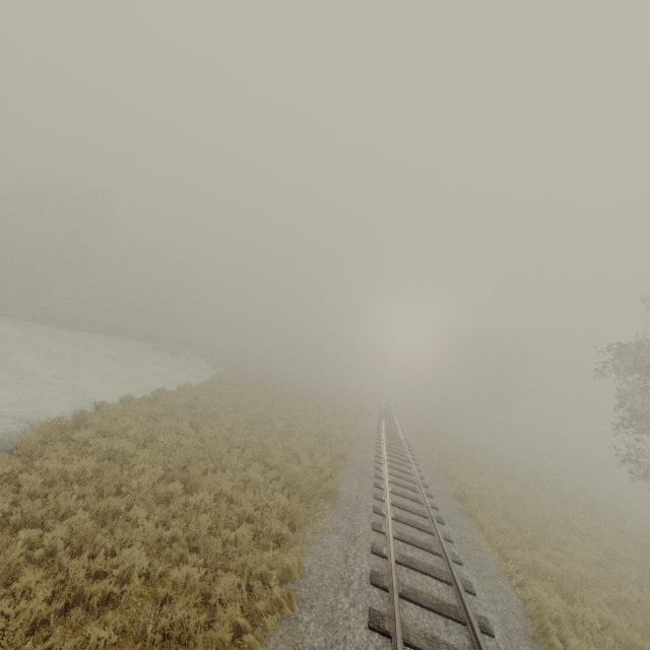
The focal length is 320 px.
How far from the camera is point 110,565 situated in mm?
5844

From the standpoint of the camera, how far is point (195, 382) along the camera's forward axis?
27.5m

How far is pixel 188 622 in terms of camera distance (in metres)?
4.90

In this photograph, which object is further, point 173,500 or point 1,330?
point 1,330

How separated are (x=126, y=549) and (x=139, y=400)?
37.6ft

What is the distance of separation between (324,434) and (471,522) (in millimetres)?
9490

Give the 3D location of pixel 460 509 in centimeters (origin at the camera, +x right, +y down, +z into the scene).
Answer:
(577, 785, 1384)

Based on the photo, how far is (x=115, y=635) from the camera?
451 cm

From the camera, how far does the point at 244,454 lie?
43.0 ft

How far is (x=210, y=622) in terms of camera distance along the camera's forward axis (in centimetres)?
565

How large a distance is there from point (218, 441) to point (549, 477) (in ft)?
104

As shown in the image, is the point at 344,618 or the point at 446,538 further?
the point at 446,538

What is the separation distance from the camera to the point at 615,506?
2606 cm

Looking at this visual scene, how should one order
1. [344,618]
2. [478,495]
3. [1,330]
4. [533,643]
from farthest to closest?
[1,330]
[478,495]
[533,643]
[344,618]

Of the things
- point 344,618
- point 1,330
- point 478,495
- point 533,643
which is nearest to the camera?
point 344,618

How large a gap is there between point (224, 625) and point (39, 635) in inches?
95.2

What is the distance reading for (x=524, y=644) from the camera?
664cm

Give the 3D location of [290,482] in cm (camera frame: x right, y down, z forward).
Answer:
(-119, 552, 1135)

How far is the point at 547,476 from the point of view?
3042cm

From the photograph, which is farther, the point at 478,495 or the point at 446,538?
the point at 478,495
